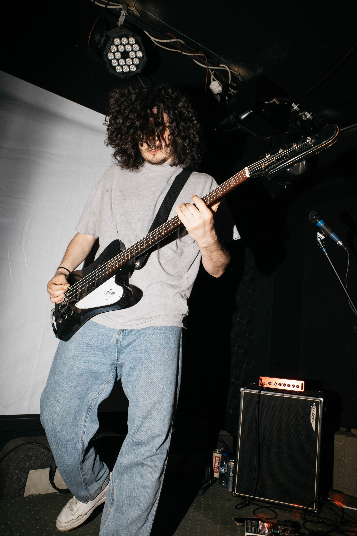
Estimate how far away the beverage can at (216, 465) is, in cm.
278.9
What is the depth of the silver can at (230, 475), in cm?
258.7
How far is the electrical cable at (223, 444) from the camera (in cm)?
286.0
